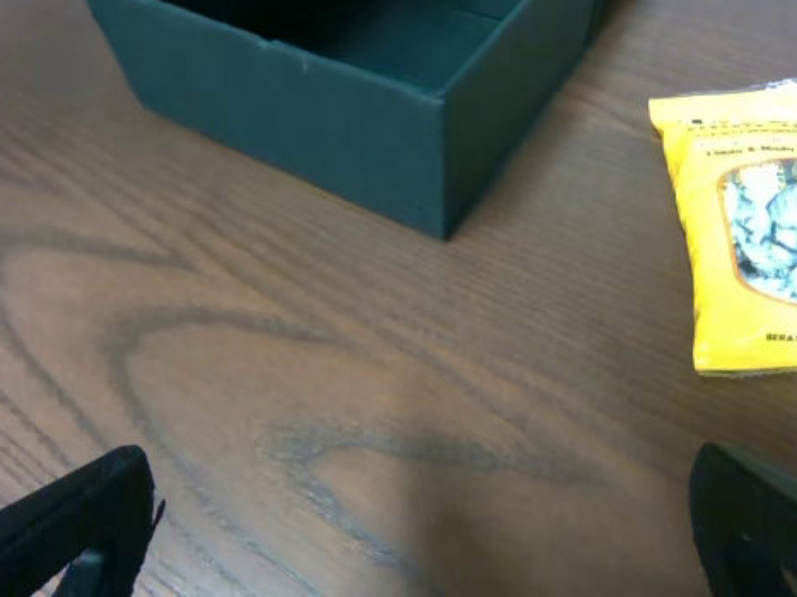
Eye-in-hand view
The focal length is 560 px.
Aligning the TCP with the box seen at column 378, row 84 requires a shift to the left.
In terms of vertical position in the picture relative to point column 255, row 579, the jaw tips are further up.
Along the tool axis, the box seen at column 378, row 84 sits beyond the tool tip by 0.145 metres.
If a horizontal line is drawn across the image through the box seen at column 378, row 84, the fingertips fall below it.
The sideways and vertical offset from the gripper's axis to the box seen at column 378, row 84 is 0.014 metres to the left and 0.055 metres up.
